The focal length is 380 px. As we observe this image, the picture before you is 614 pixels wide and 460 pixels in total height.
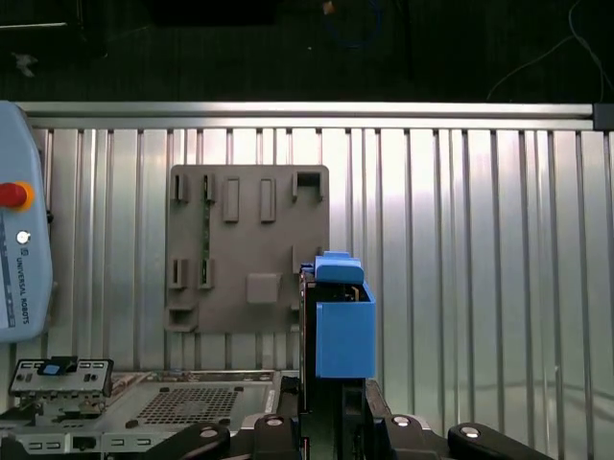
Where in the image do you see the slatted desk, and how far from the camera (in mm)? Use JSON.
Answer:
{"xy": [480, 240], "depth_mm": 508}

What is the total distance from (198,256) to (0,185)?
0.780ft

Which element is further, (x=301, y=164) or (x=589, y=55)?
(x=589, y=55)

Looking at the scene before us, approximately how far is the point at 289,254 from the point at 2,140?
37.5 centimetres

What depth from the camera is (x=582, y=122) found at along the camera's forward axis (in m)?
0.52

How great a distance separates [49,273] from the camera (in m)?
0.45

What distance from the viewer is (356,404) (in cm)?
12.6

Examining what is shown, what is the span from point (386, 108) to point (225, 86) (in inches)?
38.10

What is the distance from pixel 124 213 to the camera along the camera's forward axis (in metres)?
0.50

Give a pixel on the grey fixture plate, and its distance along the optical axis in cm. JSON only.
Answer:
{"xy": [249, 248], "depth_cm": 49.0}

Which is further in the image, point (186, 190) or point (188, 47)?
point (188, 47)

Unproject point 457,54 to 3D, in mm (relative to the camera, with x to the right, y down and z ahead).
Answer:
(541, -654, 1360)

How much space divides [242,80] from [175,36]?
28.6 cm

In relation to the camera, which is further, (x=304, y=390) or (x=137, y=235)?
(x=137, y=235)

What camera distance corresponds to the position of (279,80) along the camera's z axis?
1331 millimetres

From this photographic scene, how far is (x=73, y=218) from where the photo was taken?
1.622 ft

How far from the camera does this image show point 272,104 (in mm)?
508

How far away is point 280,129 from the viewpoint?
0.51 metres

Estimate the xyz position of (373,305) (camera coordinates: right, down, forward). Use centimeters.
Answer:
(2.2, 2.3, 12.4)
